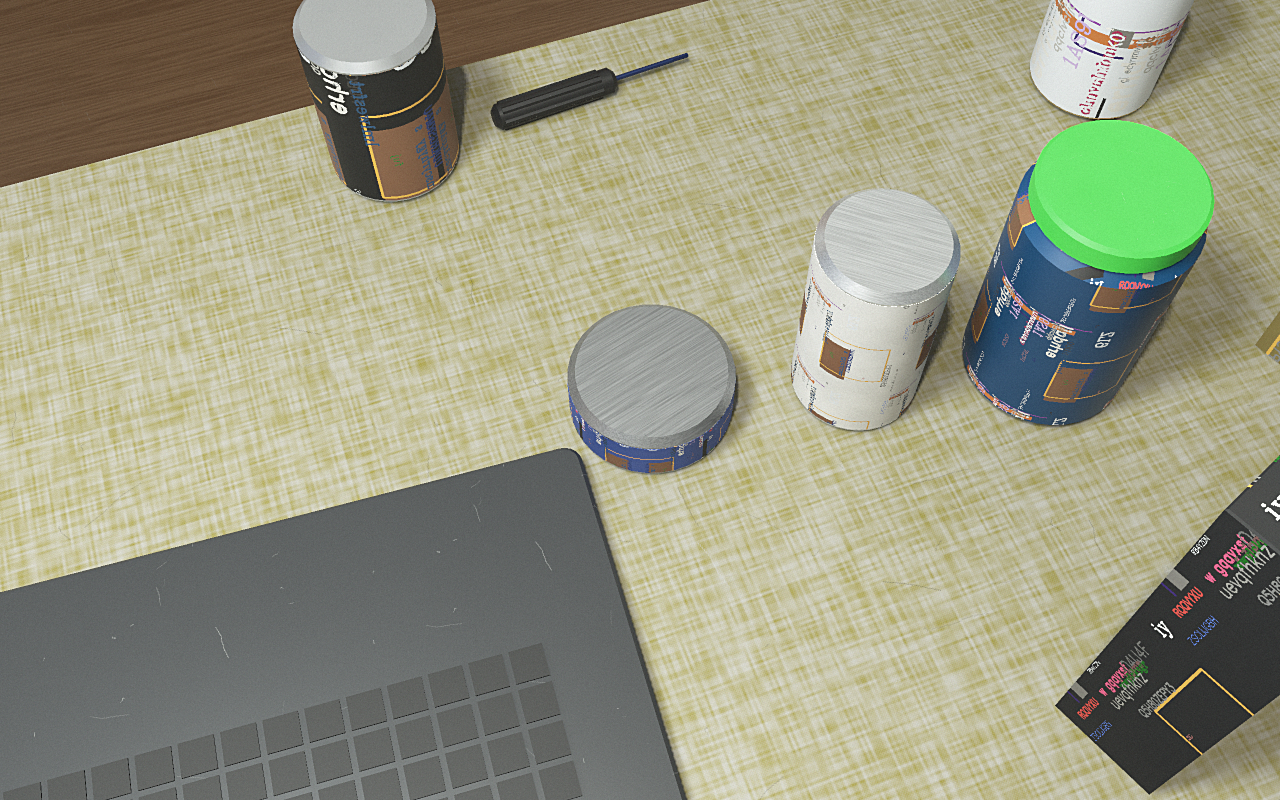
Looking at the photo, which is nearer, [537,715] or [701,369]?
[537,715]

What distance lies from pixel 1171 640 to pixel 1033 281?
0.582 ft

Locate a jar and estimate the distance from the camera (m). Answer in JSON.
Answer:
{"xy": [1085, 269], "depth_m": 0.584}

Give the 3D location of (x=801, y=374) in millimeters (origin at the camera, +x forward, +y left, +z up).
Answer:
(680, -82, 13)

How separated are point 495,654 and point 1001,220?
37.8 cm

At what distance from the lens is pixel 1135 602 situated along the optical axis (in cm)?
64.5

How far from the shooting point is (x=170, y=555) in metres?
0.646

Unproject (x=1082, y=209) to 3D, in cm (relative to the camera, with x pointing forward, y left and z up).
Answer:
(58.0, -19.2, 8.3)

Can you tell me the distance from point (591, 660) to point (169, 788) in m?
0.194

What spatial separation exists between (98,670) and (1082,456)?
0.490 metres

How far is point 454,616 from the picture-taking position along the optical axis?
630mm

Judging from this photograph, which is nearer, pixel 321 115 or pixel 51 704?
pixel 51 704

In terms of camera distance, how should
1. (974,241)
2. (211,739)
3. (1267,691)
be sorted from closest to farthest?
(1267,691), (211,739), (974,241)

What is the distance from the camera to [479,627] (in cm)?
62.7

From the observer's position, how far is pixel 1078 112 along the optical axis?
794 millimetres

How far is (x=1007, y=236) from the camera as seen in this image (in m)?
0.622

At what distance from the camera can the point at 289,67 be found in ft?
6.195

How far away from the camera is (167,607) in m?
0.633
